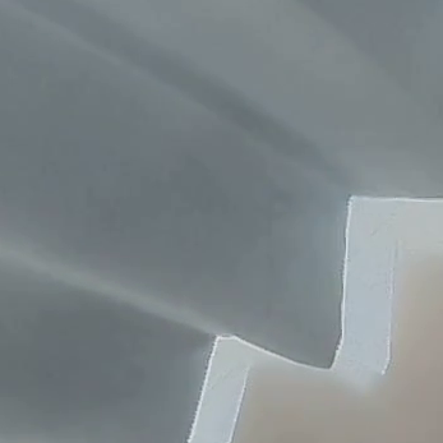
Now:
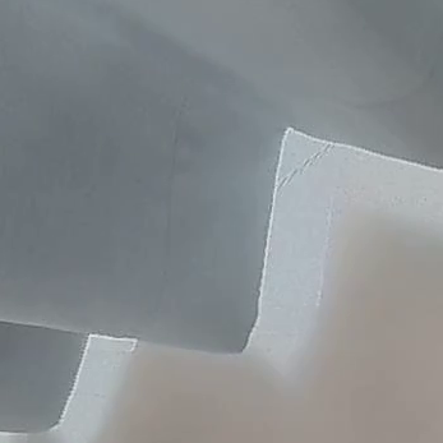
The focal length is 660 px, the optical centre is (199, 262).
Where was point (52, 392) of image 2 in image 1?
[177, 429]
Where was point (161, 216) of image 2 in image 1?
[267, 249]
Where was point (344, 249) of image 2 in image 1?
[406, 288]
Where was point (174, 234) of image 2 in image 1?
[276, 264]
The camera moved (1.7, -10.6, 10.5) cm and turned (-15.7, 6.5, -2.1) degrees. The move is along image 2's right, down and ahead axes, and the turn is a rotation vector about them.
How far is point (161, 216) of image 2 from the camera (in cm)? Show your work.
Match in image 1: (267, 249)
Lens distortion: small
Corrected for the turn = (267, 249) rotated by (15.7, -6.5, 2.1) degrees = (197, 64)
Shift in y = 64 − 216 = -152 px
Pixels from centre = 64 − 262 = -198 px
Depth = (focal length × move down − pixels from centre × move ahead) ÷ shift = (660 × (-10.6) − (-198) × 10.5) ÷ (-152) = (-6996 − (-2079)) ÷ (-152) = -4917 ÷ (-152) = 32.3 cm
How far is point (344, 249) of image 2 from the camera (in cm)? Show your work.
Match in image 1: (406, 288)
Lens distortion: too large to triangulate
Estimated depth ≈ 40.1 cm
